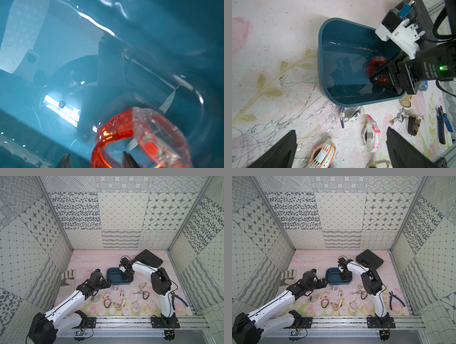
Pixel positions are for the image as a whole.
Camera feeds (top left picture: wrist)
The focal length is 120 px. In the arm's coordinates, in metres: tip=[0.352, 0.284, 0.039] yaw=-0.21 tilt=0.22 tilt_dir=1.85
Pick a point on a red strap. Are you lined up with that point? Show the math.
Red strap: pixel (103, 133)
Spot straight below the gripper: (95, 161)
Error right in the picture ≈ 0.005 m
Error up in the picture ≈ 0.025 m
Picture right, in the arm's axes = (cos(yaw), sin(yaw)) = (cos(-0.21), sin(-0.21)) = (0.978, -0.208)
Picture up, in the arm's axes = (-sin(yaw), cos(yaw)) = (0.208, 0.978)
Move = error right × picture right + error up × picture up = 0.005 × (0.978, -0.208) + 0.025 × (0.208, 0.978) = (0.010, 0.023) m
Goal = tip + move = (0.352, 0.284) + (0.010, 0.023) = (0.362, 0.307) m
Distance to move = √(0.010² + 0.023²) = 0.025 m
Lined up (within 0.02 m)? 0.025 ≥ 0.02, so no
